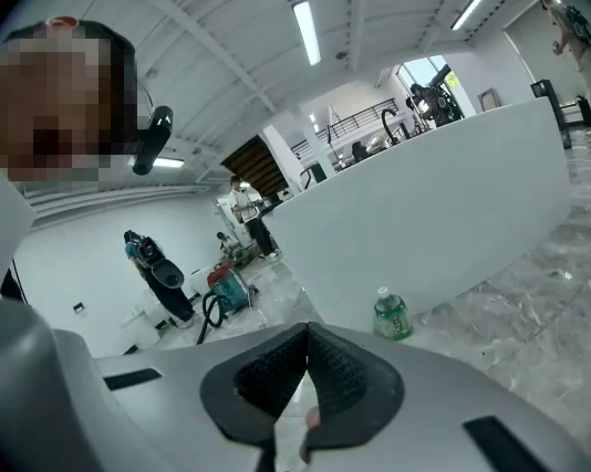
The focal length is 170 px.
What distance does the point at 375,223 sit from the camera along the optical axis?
1.472 ft

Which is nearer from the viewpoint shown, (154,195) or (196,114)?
(196,114)

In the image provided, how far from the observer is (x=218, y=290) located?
4.769 ft

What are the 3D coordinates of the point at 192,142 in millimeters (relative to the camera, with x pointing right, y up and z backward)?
(-2108, 1898, -2880)

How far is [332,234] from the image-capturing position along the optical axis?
19.19 inches

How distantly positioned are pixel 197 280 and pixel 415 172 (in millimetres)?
4113

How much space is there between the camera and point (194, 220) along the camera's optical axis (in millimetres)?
4238

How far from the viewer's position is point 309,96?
2.981 meters

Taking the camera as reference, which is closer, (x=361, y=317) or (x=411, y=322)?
(x=411, y=322)

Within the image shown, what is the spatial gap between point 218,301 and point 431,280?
1.604m

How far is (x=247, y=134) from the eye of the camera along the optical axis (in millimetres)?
3424

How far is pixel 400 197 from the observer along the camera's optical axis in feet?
1.352

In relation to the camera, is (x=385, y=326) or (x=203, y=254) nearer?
(x=385, y=326)

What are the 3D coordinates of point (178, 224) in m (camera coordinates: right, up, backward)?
(-2.927, 0.287, -3.775)

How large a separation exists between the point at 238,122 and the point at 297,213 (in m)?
3.759

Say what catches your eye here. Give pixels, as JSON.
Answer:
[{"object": "green water bottle", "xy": [392, 315]}]

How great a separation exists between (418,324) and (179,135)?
3954 mm

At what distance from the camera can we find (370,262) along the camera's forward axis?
48.3 centimetres
